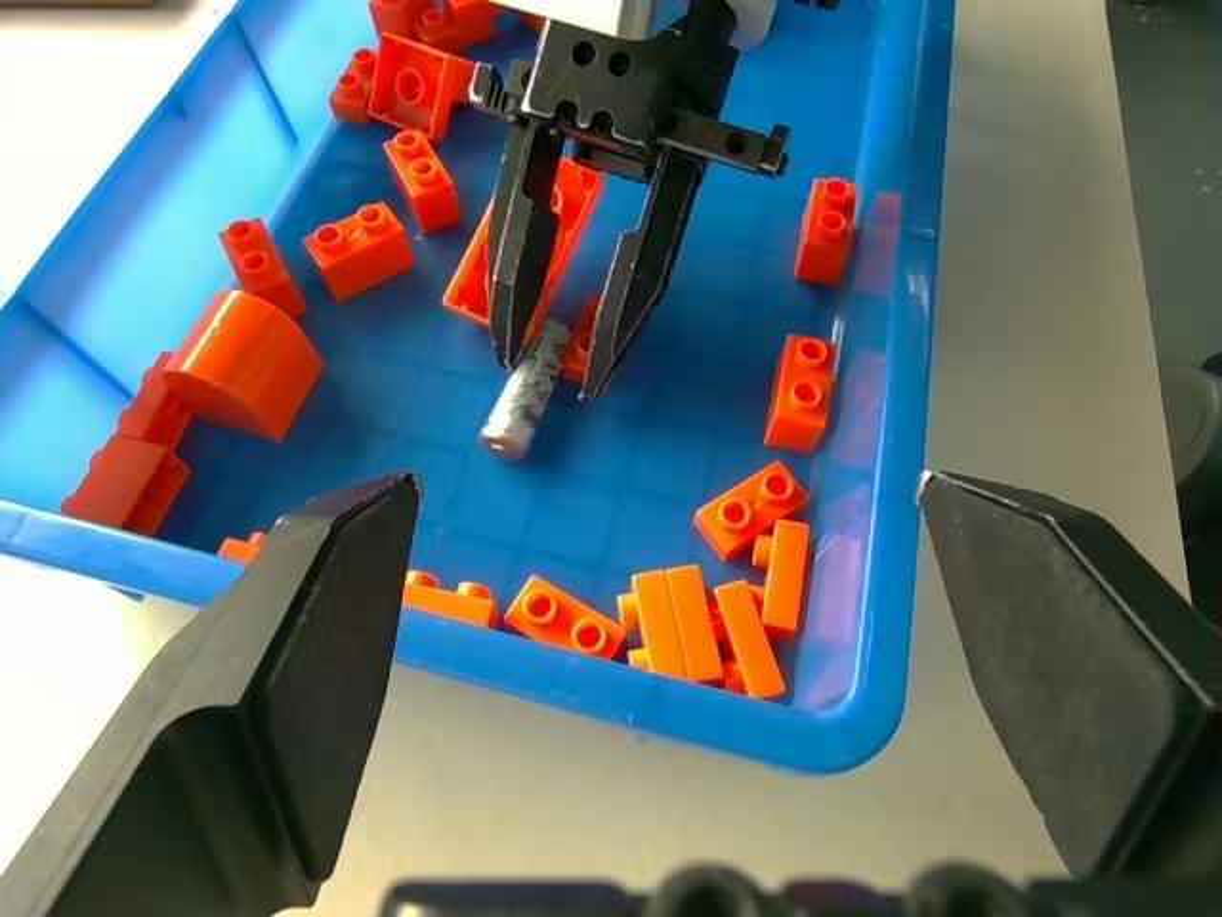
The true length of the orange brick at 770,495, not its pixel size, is 3 cm.
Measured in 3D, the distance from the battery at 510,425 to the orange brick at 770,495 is 8 cm.
